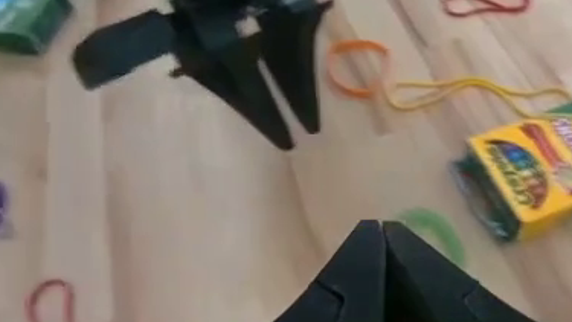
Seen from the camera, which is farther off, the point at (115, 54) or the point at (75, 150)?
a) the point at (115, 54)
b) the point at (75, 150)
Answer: b)
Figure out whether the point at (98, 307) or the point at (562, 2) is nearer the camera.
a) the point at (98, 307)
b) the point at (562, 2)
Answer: a)
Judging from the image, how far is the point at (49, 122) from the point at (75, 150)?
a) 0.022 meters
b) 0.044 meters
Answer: b)
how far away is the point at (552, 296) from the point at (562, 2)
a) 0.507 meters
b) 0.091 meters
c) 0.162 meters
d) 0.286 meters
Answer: d)
